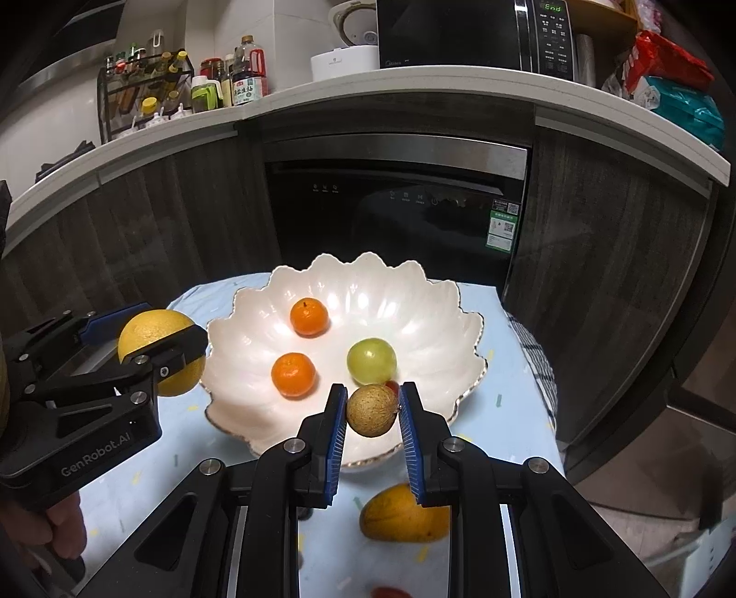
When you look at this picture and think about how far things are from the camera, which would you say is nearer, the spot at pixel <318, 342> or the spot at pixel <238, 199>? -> the spot at pixel <318, 342>
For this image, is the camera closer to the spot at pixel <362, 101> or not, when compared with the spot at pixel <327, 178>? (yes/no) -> yes
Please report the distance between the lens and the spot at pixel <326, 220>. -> 60.5 centimeters
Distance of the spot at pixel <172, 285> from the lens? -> 54.8 centimeters
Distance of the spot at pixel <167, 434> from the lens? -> 23.5 centimeters
